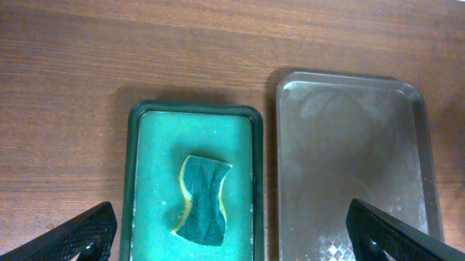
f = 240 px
Laterally, the green sponge at (200, 228) lies away from the gripper tips by 1.7 inches to the left.
The distance separating the green tray at (146, 106) from the fingertips is 11.2 inches.
Counting only the direction the gripper points, the green sponge at (200, 228) is ahead of the jaw tips by 6.2 inches.
